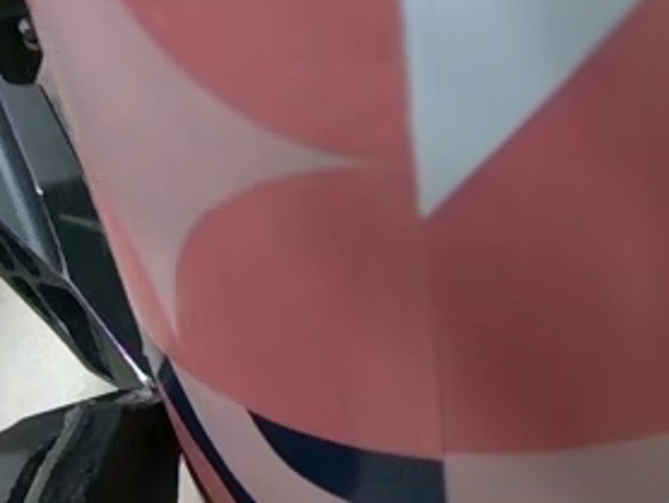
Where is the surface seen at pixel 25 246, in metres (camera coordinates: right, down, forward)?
(-0.041, 0.000, 0.131)

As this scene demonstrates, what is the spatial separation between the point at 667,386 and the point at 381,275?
0.065 feet

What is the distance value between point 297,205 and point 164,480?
4.7cm

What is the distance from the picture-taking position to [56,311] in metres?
0.13

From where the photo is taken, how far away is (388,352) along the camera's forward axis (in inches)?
2.24

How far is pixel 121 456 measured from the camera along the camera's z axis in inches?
3.16

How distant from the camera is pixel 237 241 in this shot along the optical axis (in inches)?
2.29

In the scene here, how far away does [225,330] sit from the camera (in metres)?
0.06

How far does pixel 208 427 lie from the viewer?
0.07 m

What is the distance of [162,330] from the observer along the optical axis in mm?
69

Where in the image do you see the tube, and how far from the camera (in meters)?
(504, 229), 0.052 meters

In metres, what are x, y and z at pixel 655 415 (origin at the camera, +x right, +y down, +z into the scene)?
(0.020, 0.010, 0.058)

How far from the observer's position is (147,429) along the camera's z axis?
0.288 feet

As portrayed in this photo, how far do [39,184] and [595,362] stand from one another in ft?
0.33
